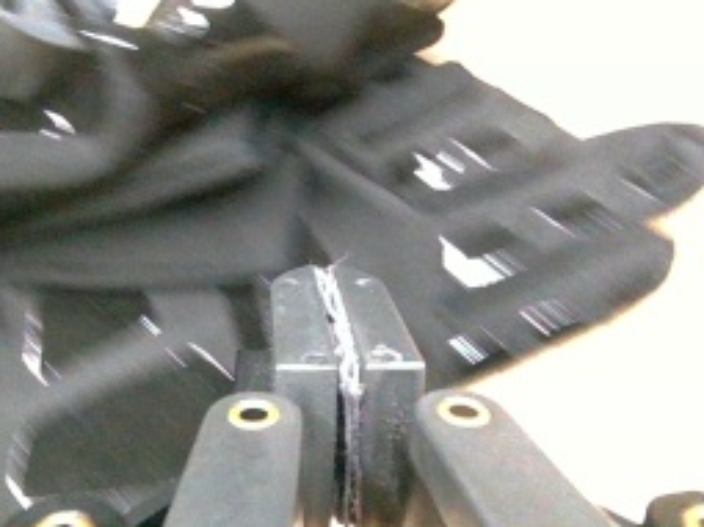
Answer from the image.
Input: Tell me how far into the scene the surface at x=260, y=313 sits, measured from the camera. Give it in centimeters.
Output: 13.4
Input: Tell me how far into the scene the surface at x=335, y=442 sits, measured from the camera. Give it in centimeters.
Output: 7.8
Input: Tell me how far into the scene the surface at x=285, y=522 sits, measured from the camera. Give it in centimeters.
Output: 5.2
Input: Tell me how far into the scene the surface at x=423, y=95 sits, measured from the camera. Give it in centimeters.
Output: 18.4
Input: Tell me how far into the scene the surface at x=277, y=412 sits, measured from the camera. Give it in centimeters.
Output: 6.9
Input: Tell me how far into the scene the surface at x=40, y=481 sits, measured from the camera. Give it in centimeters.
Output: 10.2
